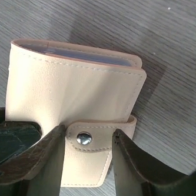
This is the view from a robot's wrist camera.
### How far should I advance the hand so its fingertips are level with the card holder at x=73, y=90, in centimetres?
0.7 centimetres

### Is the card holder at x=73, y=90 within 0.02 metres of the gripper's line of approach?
No

